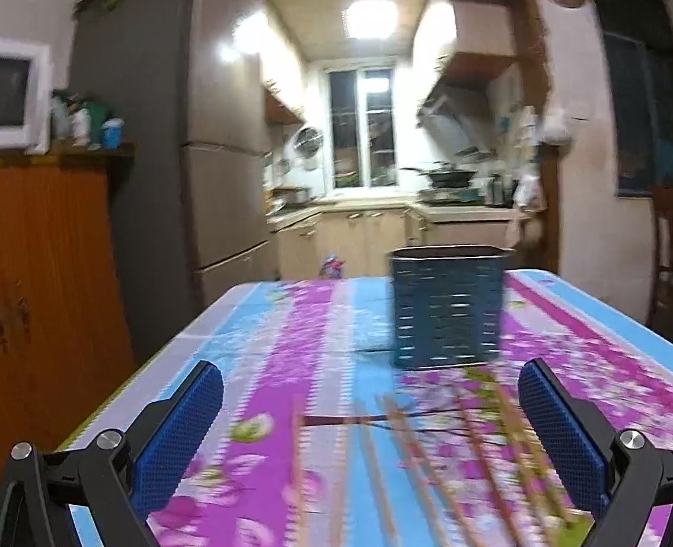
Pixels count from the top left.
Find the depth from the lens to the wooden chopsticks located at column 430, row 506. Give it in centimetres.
roughly 22.6 cm

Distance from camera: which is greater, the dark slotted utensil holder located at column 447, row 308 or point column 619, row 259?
point column 619, row 259

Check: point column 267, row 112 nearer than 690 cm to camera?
yes

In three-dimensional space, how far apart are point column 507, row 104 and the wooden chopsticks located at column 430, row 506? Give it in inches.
roughly 87.6 in

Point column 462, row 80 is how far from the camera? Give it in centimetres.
roughly 205.1 cm

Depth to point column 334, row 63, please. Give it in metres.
roughly 3.394 m

